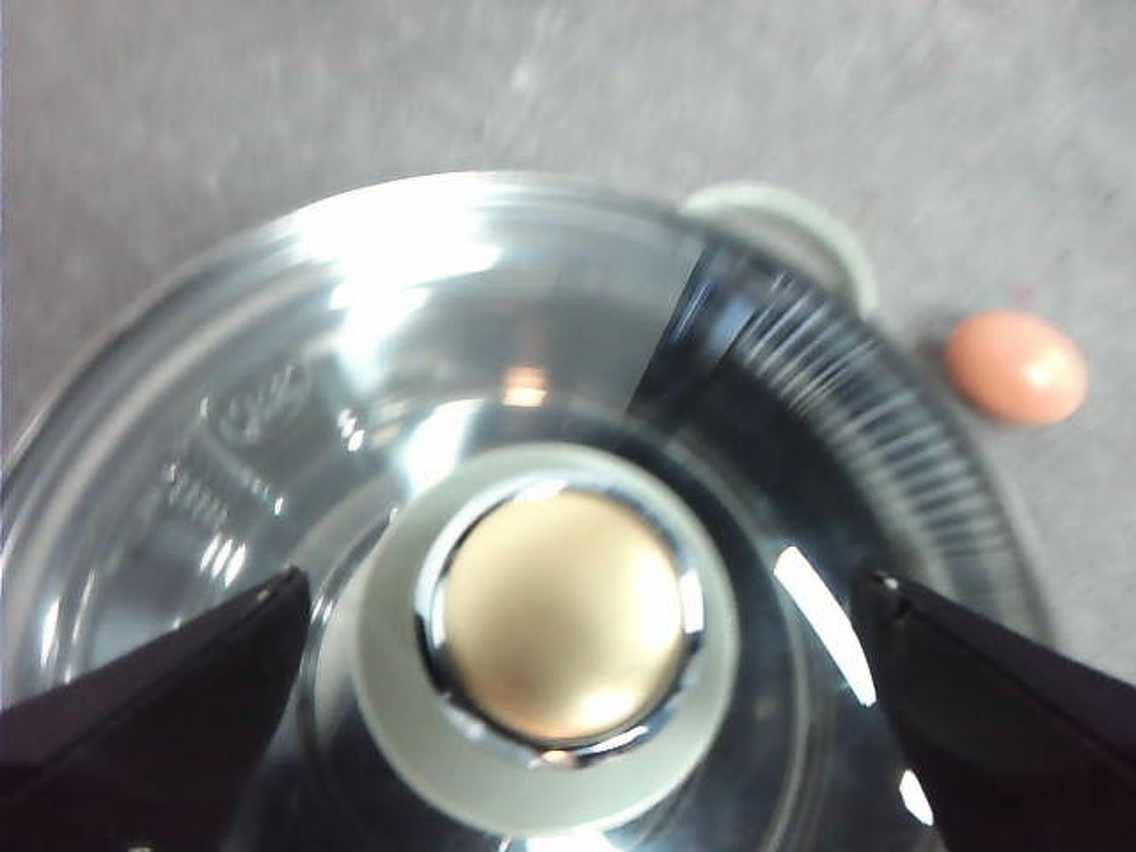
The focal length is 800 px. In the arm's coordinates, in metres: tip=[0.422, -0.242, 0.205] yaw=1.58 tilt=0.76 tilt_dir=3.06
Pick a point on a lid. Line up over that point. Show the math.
Lid: at (268, 446)
Going straight down, the gripper lands at: (580, 589)
Gap right in the image ≈ -0.078 m
Gap up in the image ≈ 0.056 m
Image right, in the arm's axes = (cos(yaw), sin(yaw)) = (cos(1.58), sin(1.58)) = (-0.009, 1.000)
Image up, in the arm's axes = (-sin(yaw), cos(yaw)) = (-1.000, -0.009)
Move = gap right × image right + gap up × image up = -0.078 × (-0.009, 1.000) + 0.056 × (-1.000, -0.009) = (-0.055, -0.079) m
Target = tip + move = (0.422, -0.242) + (-0.055, -0.079) = (0.367, -0.321) m
Length of the move = √((-0.055)² + (-0.079)²) = 0.096 m
Lined up to begin with (within 0.02 m)? 0.096 ≥ 0.02, so no
